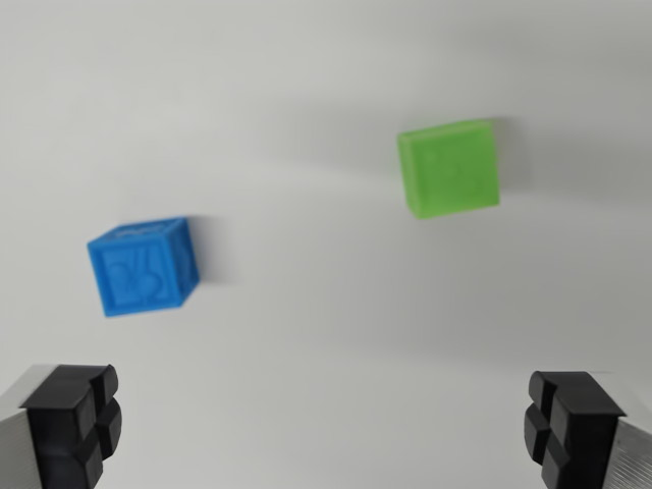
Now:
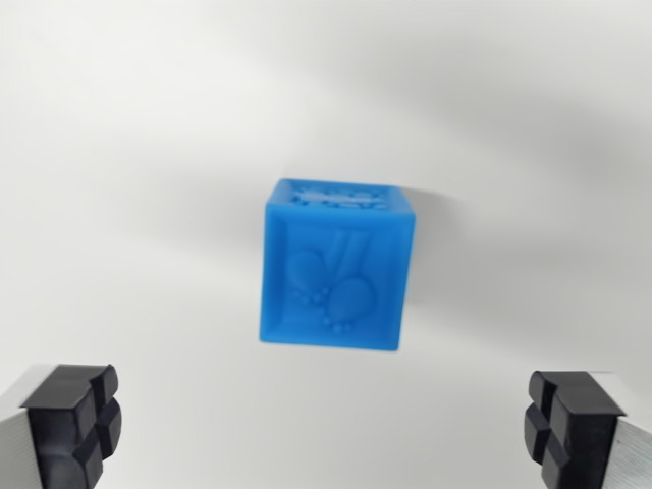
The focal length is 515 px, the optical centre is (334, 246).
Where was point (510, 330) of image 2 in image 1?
[280, 287]
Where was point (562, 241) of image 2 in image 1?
[291, 228]
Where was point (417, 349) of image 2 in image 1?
[229, 310]
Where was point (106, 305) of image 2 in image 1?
[41, 321]
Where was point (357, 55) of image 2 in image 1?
[140, 151]
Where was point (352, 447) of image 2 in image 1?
[210, 380]
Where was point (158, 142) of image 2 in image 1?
[46, 221]
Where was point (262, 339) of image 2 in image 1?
[106, 315]
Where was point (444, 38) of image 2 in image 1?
[185, 132]
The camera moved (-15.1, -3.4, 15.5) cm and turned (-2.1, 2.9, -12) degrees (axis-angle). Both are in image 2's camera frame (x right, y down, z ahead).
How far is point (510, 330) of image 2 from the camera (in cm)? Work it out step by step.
In image 1: (280, 287)
Lens distortion: small
With the camera's turn undone = (280, 287) rotated by (2.1, -2.9, 12) degrees = (248, 254)
Disparity in x = 248 − 510 = -262 px
Pixels from centre = 248 − 334 = -86 px
Depth = (focal length × move right − pixels from centre × move ahead) ÷ disparity = (515 × (-15.1) − (-86) × 15.5) ÷ (-262) = (-7776.5 − (-1333)) ÷ (-262) = -6443.5 ÷ (-262) = 24.6 cm
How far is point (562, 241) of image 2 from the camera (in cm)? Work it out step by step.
In image 1: (291, 228)
Lens distortion: small
With the camera's turn undone = (291, 228) rotated by (2.1, -2.9, 12) degrees = (271, 198)
Disparity in x = 271 − 562 = -291 px
Pixels from centre = 271 − 334 = -63 px
Depth = (focal length × move right − pixels from centre × move ahead) ÷ disparity = (515 × (-15.1) − (-63) × 15.5) ÷ (-291) = (-7776.5 − (-976.5)) ÷ (-291) = -6800 ÷ (-291) = 23.4 cm
